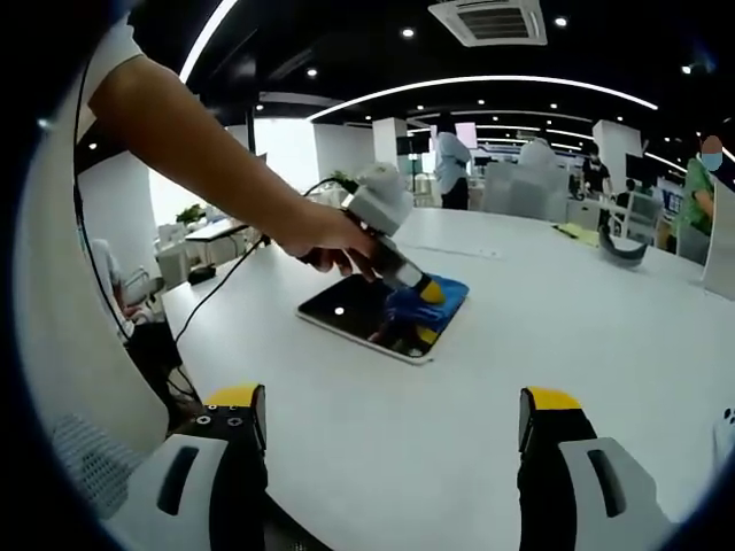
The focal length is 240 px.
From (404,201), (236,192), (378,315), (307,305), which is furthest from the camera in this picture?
(307,305)

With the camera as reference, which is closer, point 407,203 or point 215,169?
point 215,169

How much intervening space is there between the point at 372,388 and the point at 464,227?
0.698m

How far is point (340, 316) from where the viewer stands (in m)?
0.350

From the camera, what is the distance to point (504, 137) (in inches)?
199.35

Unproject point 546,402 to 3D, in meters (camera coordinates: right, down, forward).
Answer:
(0.072, 0.053, 0.077)

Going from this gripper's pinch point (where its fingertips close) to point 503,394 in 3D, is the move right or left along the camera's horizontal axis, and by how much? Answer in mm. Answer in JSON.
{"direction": "right", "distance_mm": 110}

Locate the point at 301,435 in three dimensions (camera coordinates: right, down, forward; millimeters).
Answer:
(-71, 140, 178)

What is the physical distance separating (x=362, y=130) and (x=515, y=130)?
4211mm

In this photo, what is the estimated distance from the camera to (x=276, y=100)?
129.24 inches

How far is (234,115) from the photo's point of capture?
3.028 m

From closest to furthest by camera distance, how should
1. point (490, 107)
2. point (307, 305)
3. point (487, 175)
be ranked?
point (307, 305) → point (487, 175) → point (490, 107)

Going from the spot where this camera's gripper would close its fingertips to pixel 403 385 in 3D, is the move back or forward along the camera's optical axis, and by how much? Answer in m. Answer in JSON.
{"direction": "forward", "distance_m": 0.102}

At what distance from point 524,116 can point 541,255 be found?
6.268 meters

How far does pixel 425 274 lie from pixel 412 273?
0.026m

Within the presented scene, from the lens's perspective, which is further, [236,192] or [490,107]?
[490,107]

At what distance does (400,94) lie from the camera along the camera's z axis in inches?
160.78

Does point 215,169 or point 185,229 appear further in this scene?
point 185,229

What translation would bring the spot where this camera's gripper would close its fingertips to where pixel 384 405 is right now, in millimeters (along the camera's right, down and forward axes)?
(-8, 64, 80)

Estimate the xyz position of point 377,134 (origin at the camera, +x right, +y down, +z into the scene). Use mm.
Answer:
(-79, -3759, 5457)

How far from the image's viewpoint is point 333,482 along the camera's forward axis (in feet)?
0.446

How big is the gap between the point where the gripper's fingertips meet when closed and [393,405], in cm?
10.2

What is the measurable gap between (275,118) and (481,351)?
551.7 cm

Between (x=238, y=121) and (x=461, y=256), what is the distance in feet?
16.455

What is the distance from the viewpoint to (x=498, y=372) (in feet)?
0.738

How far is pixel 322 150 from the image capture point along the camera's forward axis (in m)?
4.995

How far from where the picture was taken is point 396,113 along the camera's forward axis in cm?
509.3
